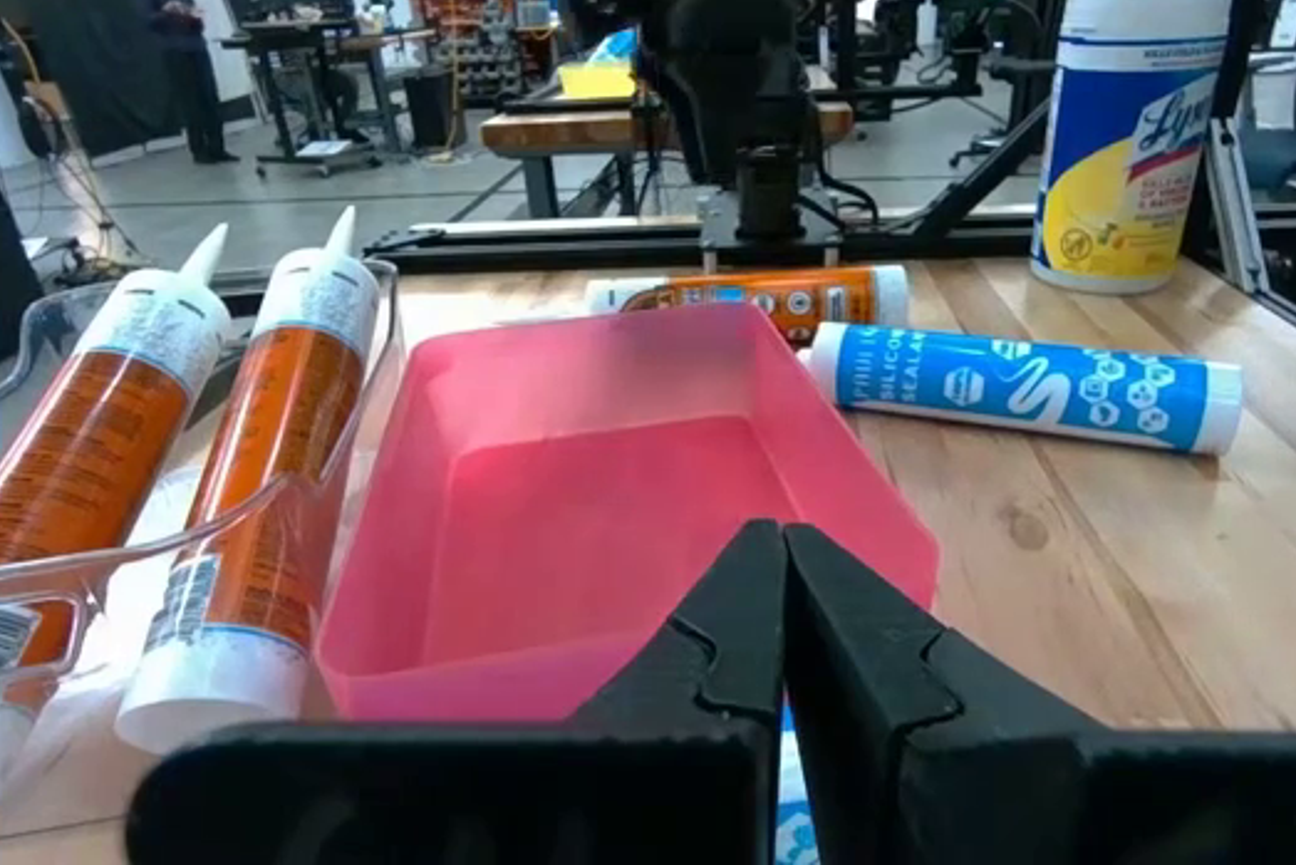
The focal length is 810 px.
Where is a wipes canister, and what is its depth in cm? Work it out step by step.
Position in the image: (1133, 125)
Opposite edges: (1048, 119), (1202, 145)
Span in the image = √((1202 − 1048)² + (145 − 119)²) = 156 px
Real span ≈ 11.0 cm
Depth = focal length × real span ÷ span in the image = 810 × 11.0 ÷ 156 = 57.1 cm
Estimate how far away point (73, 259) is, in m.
3.465
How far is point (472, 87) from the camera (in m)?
4.954
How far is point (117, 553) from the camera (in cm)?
24.7
